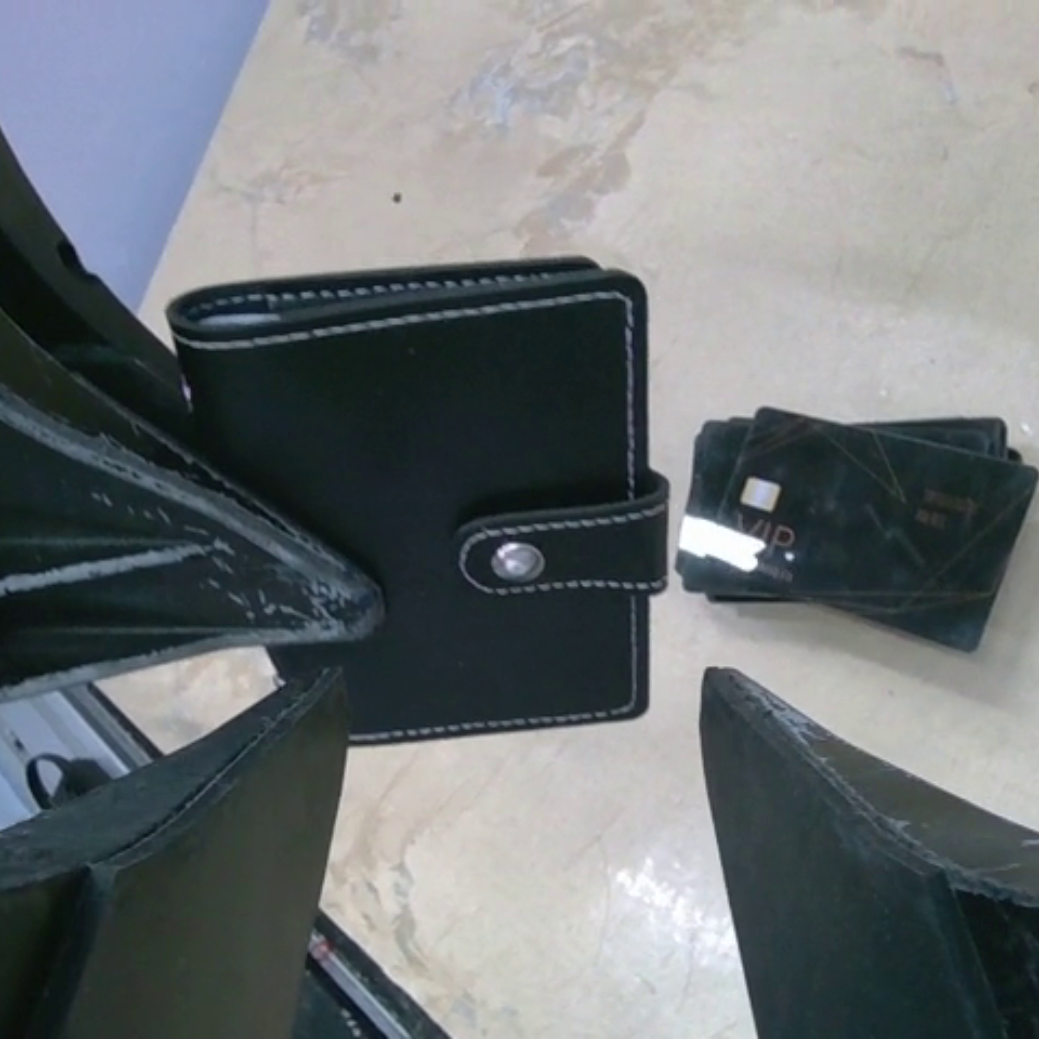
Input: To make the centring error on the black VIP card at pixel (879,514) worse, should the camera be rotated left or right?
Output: left
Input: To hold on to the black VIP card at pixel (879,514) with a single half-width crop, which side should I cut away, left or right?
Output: left
